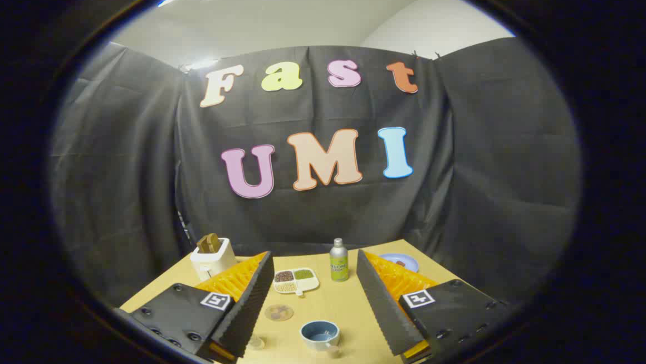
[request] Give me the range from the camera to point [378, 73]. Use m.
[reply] 0.930 metres
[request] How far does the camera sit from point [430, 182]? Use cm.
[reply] 93.3 centimetres
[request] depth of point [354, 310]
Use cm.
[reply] 38.9 centimetres
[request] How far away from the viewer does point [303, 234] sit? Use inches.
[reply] 36.0 inches
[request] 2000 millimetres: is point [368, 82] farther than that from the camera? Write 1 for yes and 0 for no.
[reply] 0
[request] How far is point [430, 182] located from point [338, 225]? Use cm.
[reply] 59.7 centimetres
